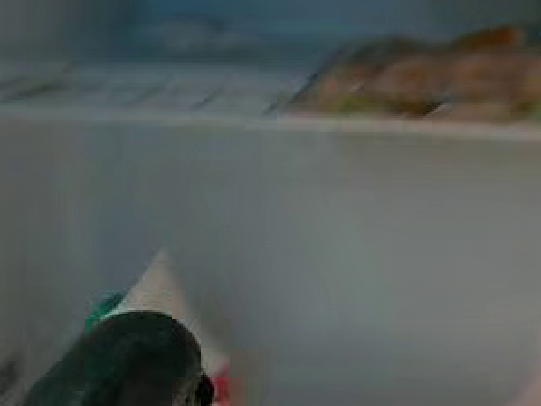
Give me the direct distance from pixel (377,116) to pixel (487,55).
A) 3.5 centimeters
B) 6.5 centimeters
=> B) 6.5 centimeters
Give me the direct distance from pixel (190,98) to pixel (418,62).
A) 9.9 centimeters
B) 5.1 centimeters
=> A) 9.9 centimeters
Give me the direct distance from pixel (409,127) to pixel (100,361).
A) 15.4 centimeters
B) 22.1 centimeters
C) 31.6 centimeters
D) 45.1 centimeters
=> B) 22.1 centimeters
